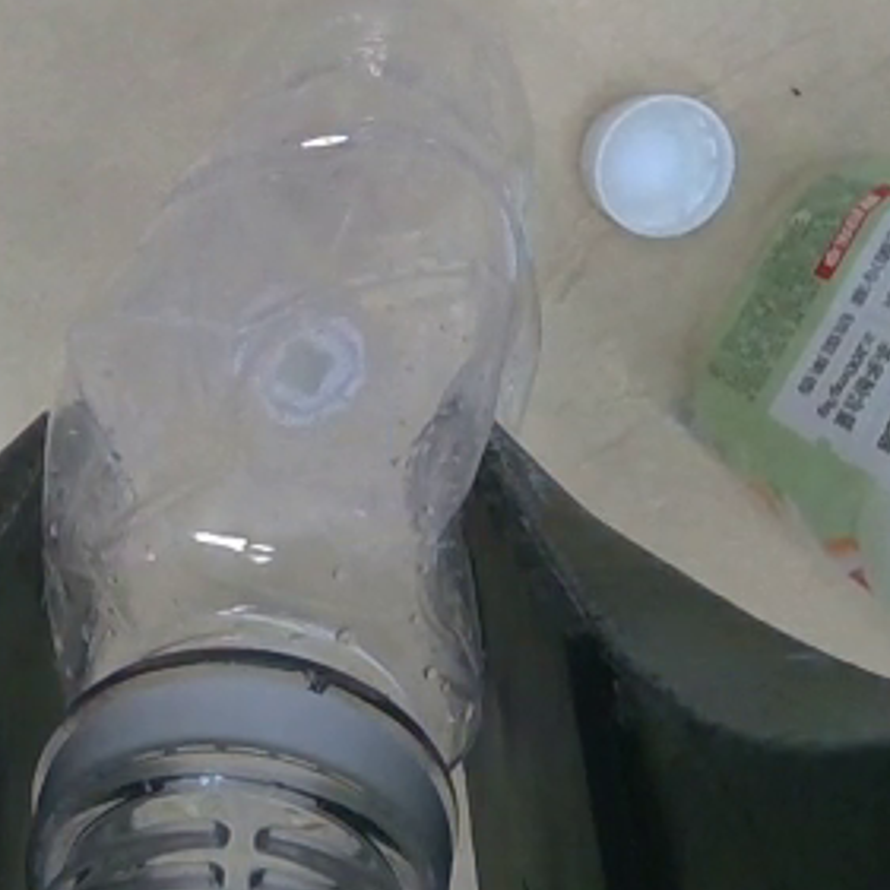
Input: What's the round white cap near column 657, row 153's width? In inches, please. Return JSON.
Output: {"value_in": 1.3}
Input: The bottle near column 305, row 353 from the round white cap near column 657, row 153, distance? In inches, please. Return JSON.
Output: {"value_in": 6.5}
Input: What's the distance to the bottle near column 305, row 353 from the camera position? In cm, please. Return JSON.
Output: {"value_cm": 12.8}
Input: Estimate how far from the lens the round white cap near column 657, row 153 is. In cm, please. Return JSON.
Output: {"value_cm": 26.8}
